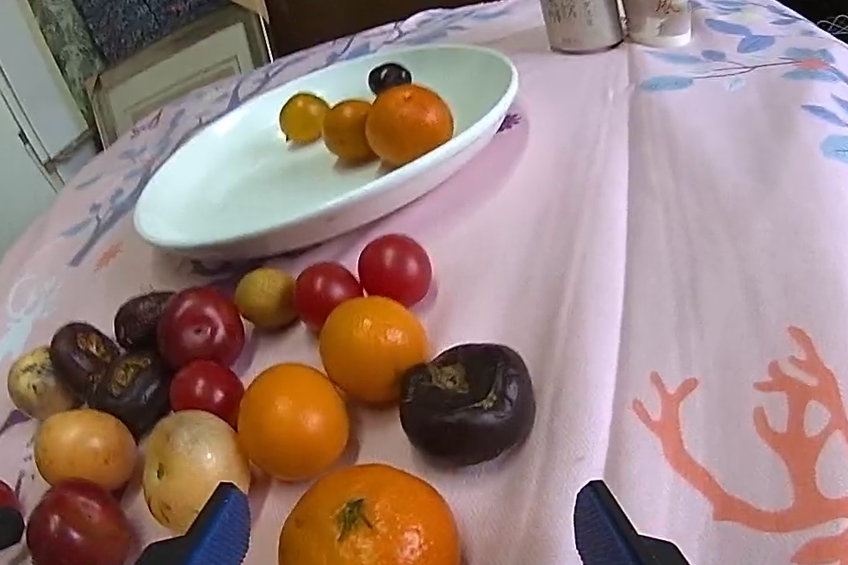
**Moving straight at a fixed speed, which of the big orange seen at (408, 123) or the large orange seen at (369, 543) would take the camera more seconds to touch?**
the big orange

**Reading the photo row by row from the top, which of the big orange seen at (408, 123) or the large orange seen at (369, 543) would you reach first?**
the big orange

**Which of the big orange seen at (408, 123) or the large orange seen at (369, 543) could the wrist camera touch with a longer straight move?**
the big orange

